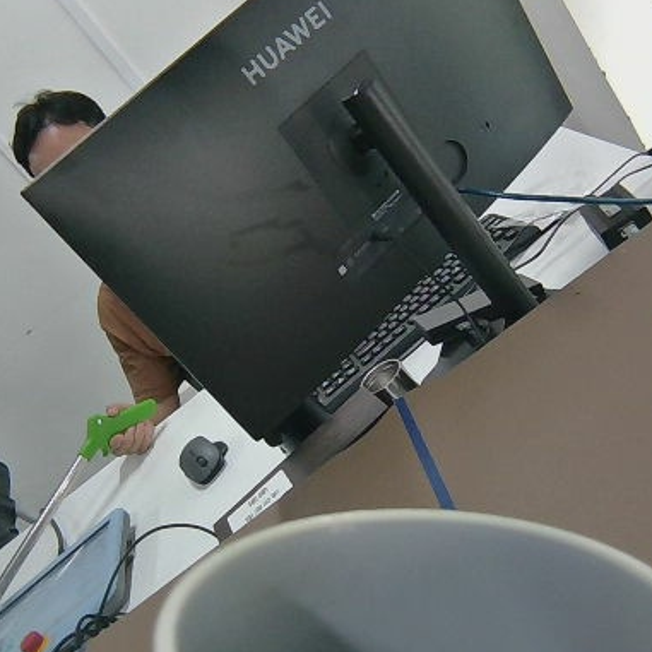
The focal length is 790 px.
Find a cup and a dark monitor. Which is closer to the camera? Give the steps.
Cup: pixel (377, 642), depth ≈ 16.0 cm
Dark monitor: pixel (230, 202), depth ≈ 72.5 cm
Compare the depths: 16.0 < 72.5
Closer to the camera: cup
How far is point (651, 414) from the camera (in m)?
0.52
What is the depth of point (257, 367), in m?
0.77
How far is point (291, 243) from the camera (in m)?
0.76
